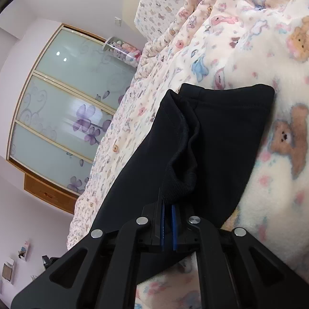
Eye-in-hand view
what depth is the wardrobe at pixel <61, 114> at
Use millimetres. Tell me briefly.
Estimated at 1844 mm.

What's the distance from my viewpoint to the pants at pixel <215, 132> (millimetres)? Tell me briefly.
Looks like 107 mm.

Point <68, 128>: more than 4000 mm from the lens or not? True or false?
False.

Looking at this photo, what's the depth of point <226, 240> (millimetres)? Tell me briefly.
61 mm or so.

Can you tell me which is farther away, point <190, 156> or point <217, 255>? Tell me briefly.
Point <190, 156> is deeper.

For point <104, 143> and point <216, 79>, which is farther from the camera? Tell me briefly.
It's point <104, 143>.

camera to point <156, 48> distance pls
Use millimetres. Tell me briefly.
Around 631 mm.

Measure the pants at pixel <215, 132> to the wardrobe at pixel <61, 114>, straight line. Use millimetres. Tell me briefly.
Around 2354 mm, point to point.

